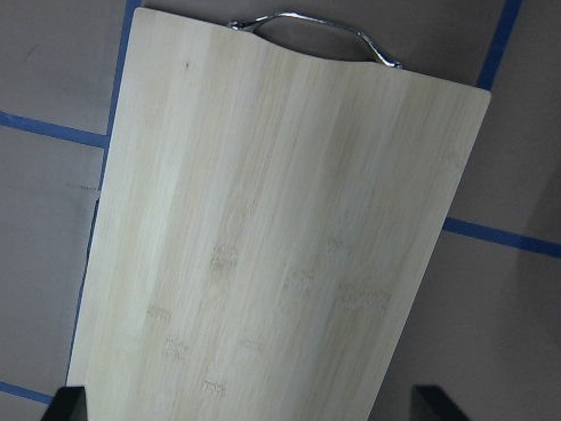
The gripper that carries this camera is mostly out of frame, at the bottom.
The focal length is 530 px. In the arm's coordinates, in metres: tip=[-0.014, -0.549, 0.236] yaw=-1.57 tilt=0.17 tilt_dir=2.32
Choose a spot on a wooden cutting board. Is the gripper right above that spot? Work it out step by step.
Wooden cutting board: at (280, 244)
Spot straight below the gripper: (261, 216)
Gap right in the picture: about 0.014 m
Gap up in the picture: about -0.021 m
Picture right, in the arm's axes = (cos(yaw), sin(yaw)) = (cos(-1.57), sin(-1.57)) = (0.001, -1.000)
Picture up, in the arm's axes = (-sin(yaw), cos(yaw)) = (1.000, 0.001)
Move = gap right * picture right + gap up * picture up = 0.014 * (0.001, -1.000) + (-0.021) * (1.000, 0.001) = (-0.021, -0.014) m
New position = tip + move = (-0.014, -0.549) + (-0.021, -0.014) = (-0.035, -0.563) m
Distance to move = sqrt((-0.021)^2 + (-0.014)^2) = 0.025 m
Lined up (within 0.02 m)? 0.025 >= 0.02, so no
